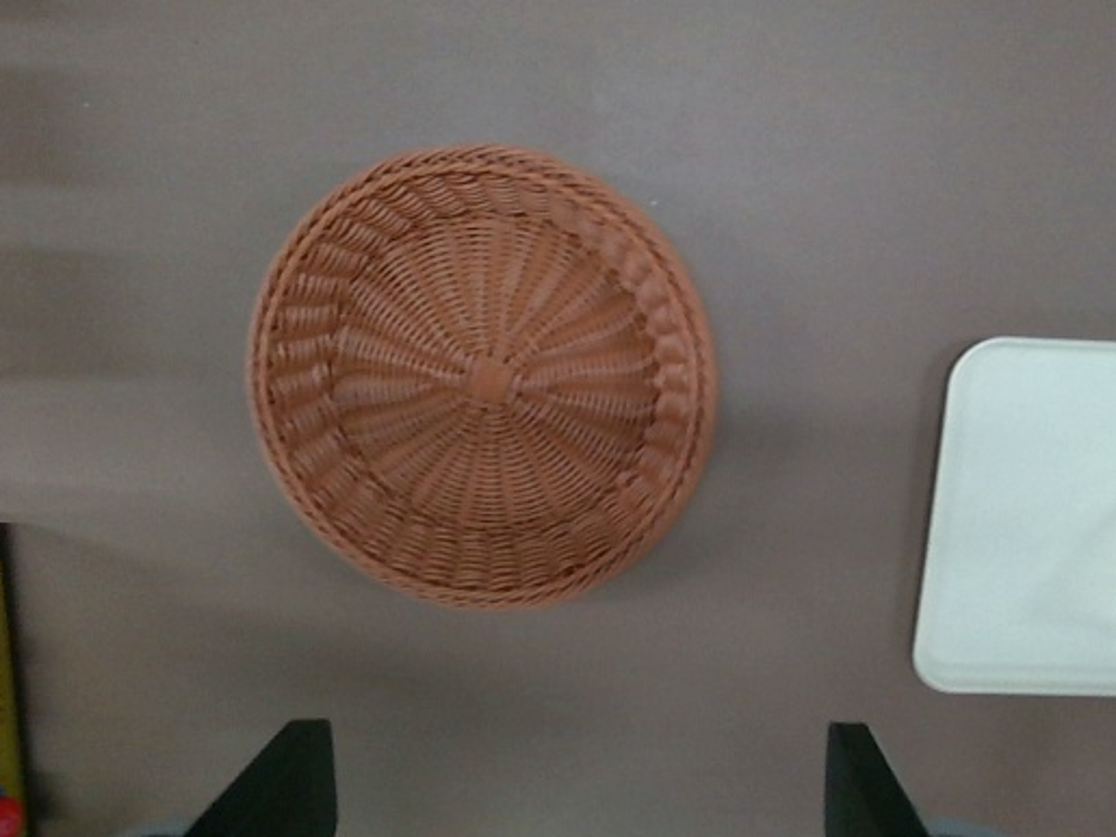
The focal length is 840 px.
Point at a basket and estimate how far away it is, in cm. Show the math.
Pixel: (482, 365)
Edges: (250, 377), (714, 377)
Span in pixels = 714 - 250 = 464 px
Actual span ~ 29.1 cm
Depth = focal length * actual span / span in pixels = 840 * 29.1 / 464 = 52.7 cm
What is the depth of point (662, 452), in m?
0.562
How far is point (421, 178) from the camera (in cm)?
50.6
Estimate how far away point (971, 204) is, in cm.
55.8
